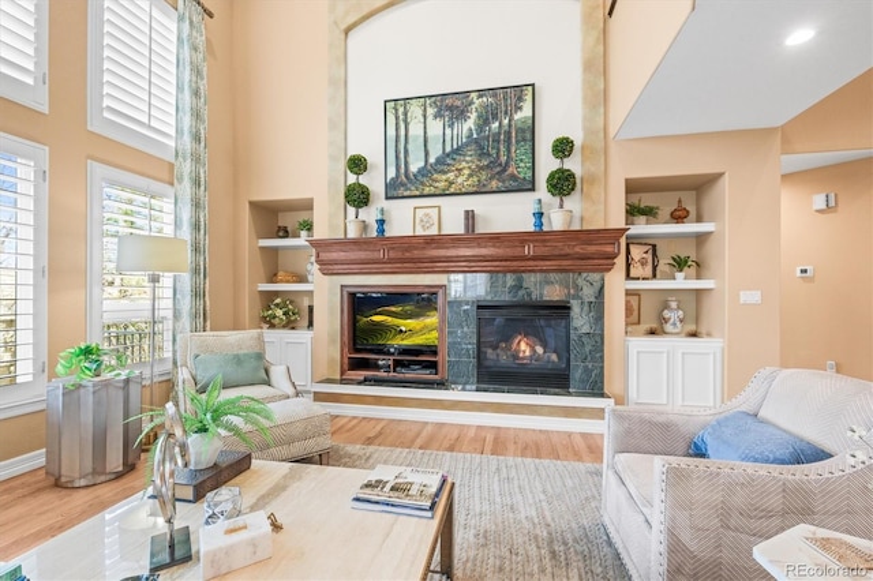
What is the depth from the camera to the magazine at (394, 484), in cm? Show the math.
Opposite edges: (363, 481), (440, 491)
Real size across the line of sight ≈ 28.5 cm
Size in pixels = √((440 − 363)² + (491 − 481)²) = 78 px
Focal length ≈ 400 px
Depth = focal length × real size ÷ size in pixels = 400 × 28.5 ÷ 78 = 146.2 cm
